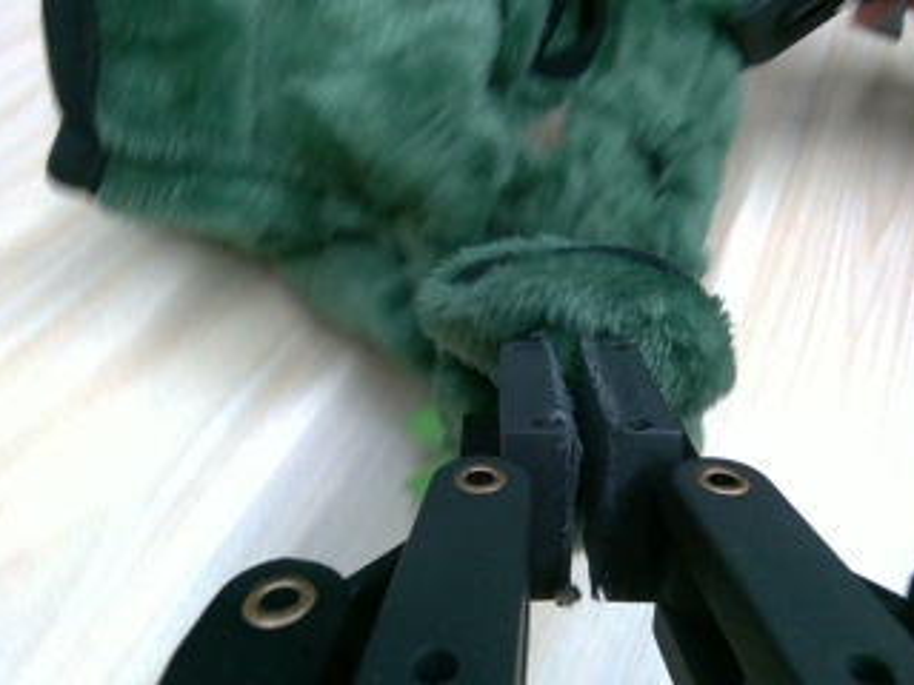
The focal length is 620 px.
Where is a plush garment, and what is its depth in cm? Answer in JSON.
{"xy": [347, 135], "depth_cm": 15.1}
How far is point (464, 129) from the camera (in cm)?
15.3
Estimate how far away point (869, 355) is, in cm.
20.8
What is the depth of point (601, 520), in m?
0.080
